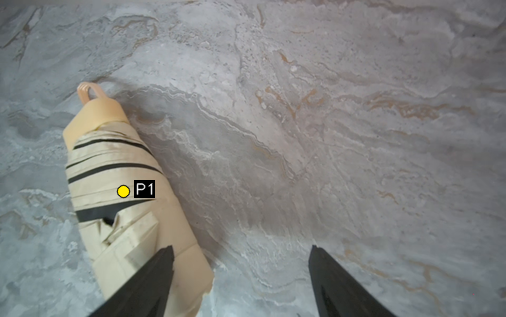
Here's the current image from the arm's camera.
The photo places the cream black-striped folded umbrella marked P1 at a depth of 11 cm.
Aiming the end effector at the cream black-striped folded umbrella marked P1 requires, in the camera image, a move up.
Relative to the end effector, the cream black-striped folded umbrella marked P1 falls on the left.
